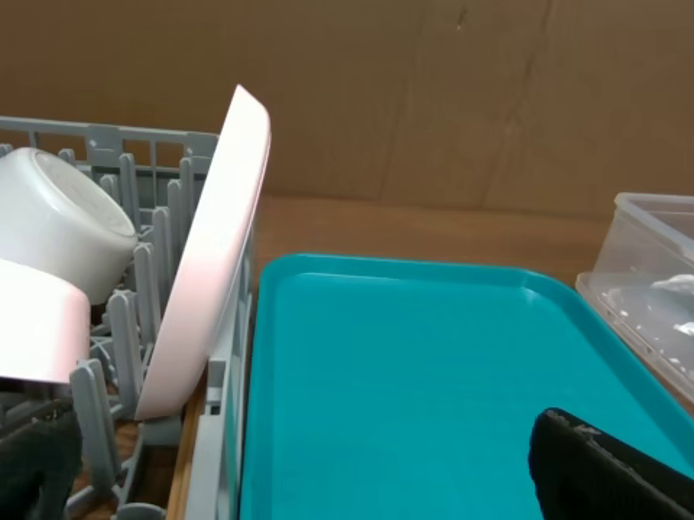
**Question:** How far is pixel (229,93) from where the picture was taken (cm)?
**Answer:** 53.5 centimeters

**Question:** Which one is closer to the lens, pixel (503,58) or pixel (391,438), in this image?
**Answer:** Pixel (391,438)

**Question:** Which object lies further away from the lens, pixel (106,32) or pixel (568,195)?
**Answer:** Pixel (568,195)

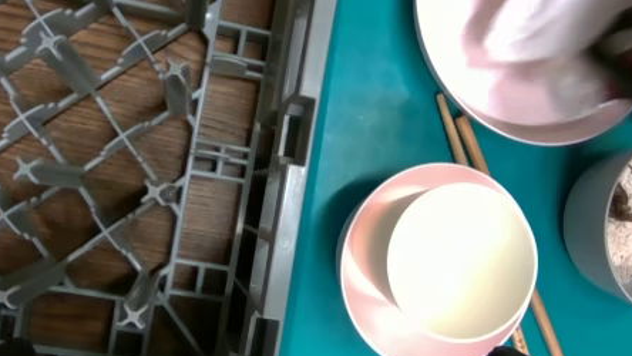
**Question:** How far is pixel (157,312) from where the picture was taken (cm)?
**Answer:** 26.1 centimeters

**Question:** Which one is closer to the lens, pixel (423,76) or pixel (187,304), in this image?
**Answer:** Pixel (187,304)

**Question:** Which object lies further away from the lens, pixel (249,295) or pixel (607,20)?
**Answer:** Pixel (607,20)

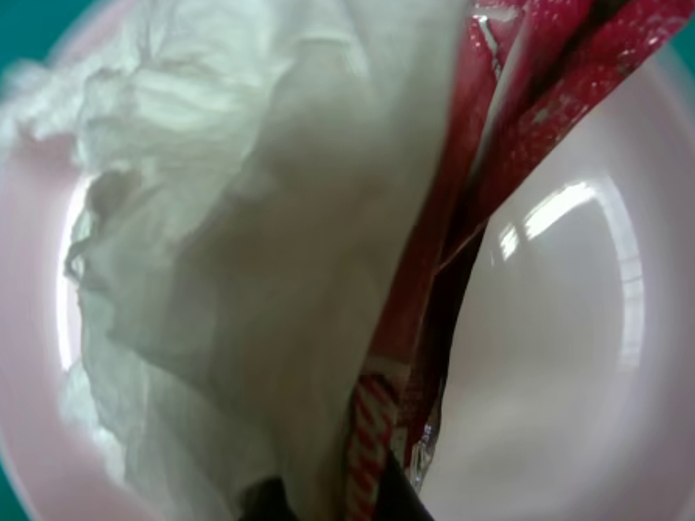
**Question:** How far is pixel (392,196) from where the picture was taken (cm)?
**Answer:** 12.0 centimeters

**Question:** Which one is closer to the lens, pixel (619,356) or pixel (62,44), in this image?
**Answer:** Pixel (619,356)

